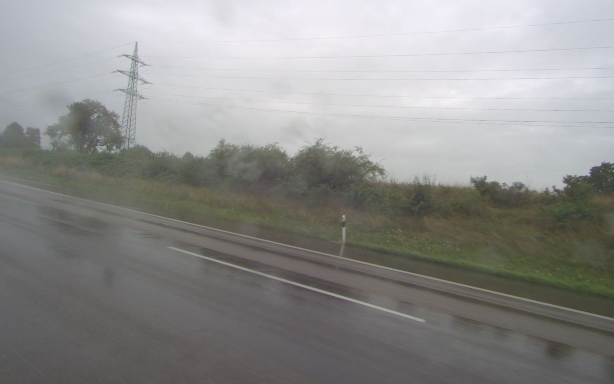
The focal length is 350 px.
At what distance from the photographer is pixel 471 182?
19994 millimetres

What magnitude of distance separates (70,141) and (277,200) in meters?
68.3

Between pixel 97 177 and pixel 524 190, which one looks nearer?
pixel 524 190

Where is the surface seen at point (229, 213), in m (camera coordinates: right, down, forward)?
(-4.01, 1.08, 18.39)

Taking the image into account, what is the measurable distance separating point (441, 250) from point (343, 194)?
6842 mm

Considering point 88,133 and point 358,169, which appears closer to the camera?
point 358,169

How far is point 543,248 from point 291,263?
11.3 meters

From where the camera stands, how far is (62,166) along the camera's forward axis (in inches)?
1445

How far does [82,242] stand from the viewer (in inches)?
293

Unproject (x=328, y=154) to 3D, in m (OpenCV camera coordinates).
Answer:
(1.50, -2.48, 24.27)

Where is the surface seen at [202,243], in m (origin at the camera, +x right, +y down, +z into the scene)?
(-2.78, 1.33, 9.45)

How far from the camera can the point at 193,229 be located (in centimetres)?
1207

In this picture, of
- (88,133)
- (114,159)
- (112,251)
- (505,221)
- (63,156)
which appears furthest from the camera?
(88,133)

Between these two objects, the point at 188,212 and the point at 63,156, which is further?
the point at 63,156

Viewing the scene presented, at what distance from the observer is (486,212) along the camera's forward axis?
17.1 m

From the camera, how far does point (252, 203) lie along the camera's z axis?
21.8m

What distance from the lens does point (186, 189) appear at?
24.8m

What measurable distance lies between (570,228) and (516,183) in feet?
12.5

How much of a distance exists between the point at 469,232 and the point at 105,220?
47.5ft

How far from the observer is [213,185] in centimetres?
2676

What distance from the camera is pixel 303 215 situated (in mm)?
19413

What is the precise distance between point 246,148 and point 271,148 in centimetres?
208

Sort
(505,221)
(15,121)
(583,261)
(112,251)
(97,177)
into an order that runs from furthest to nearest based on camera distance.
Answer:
(97,177), (15,121), (505,221), (583,261), (112,251)
